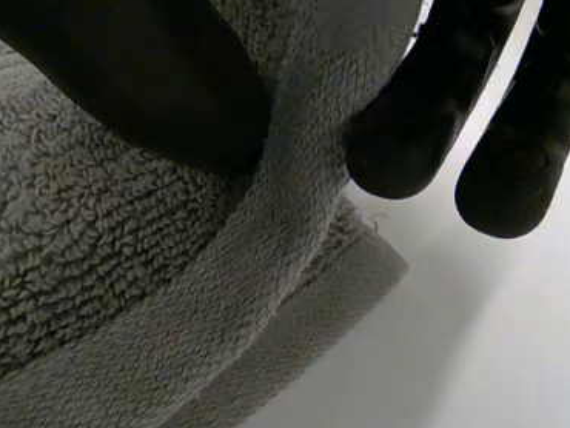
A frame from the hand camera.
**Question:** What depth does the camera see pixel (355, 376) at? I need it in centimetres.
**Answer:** 13.3

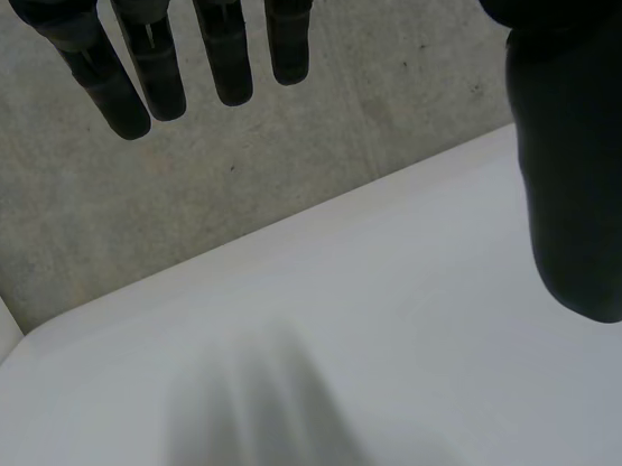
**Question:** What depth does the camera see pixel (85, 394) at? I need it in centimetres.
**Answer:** 36.1

